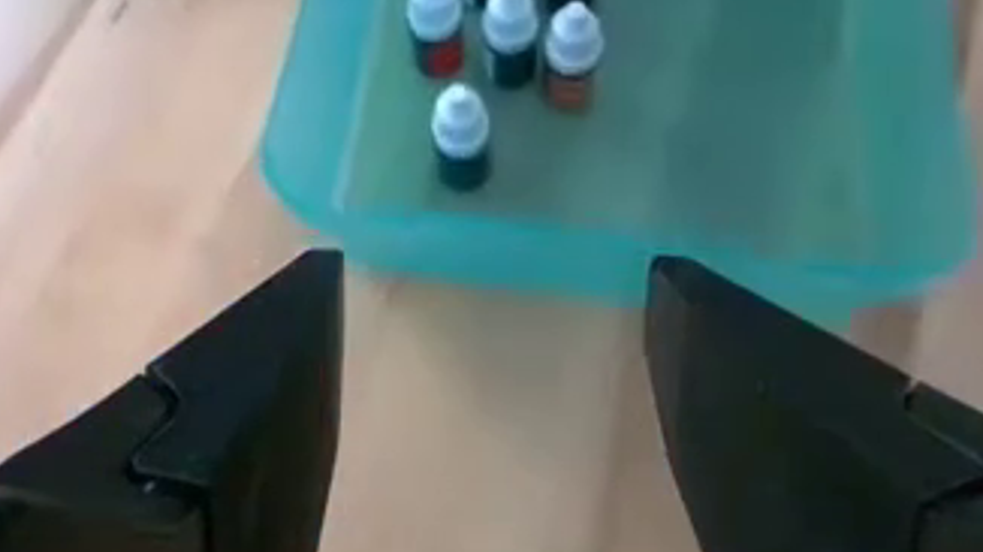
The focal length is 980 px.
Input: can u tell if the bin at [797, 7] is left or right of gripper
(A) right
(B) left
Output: A
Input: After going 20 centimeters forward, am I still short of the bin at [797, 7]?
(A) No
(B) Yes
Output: B
